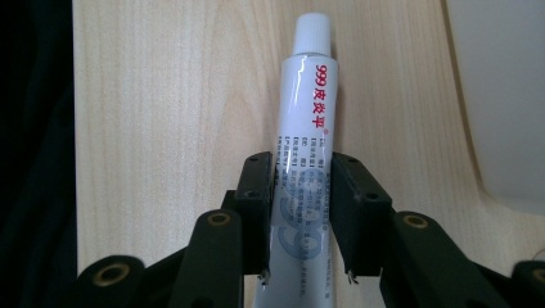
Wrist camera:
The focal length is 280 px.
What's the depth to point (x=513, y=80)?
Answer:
9cm
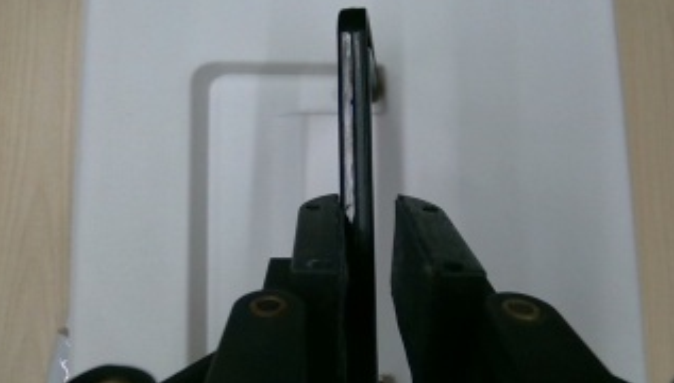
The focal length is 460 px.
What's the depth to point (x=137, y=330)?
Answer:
11cm
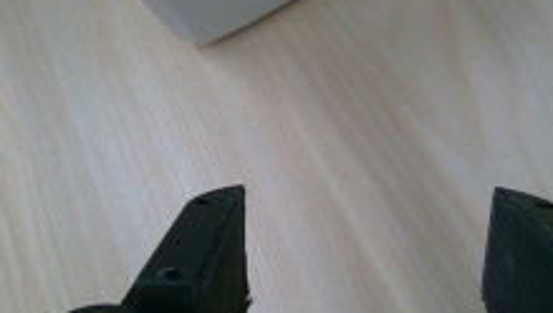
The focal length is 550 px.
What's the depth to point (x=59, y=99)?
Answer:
23cm
